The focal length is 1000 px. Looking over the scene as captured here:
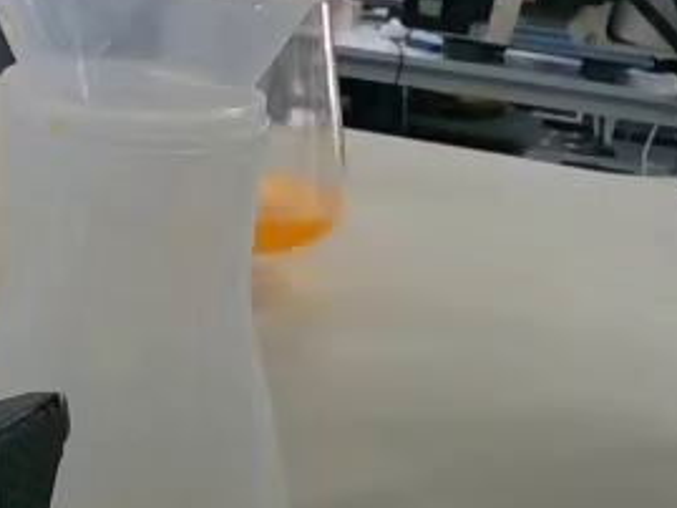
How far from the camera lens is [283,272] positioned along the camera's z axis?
46.2cm

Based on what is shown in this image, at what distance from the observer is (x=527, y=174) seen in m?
0.712

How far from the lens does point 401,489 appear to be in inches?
11.85

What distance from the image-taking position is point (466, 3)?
14.89 inches
